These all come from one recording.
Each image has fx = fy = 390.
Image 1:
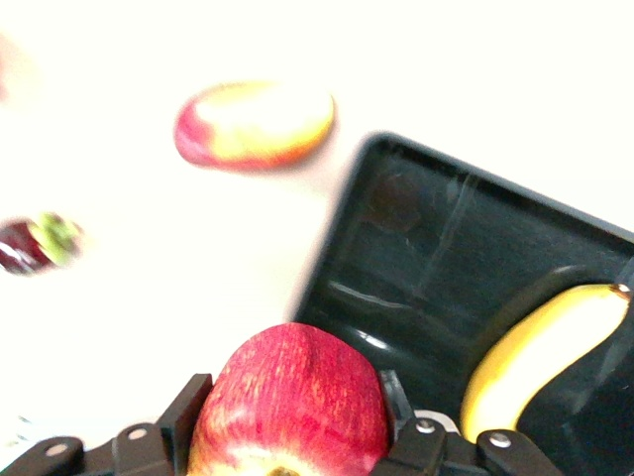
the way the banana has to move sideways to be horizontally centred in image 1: left.
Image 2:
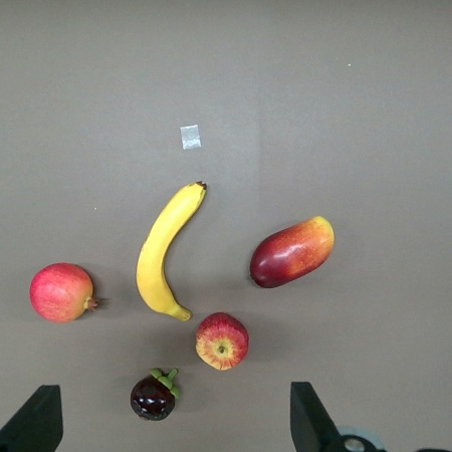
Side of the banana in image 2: left.
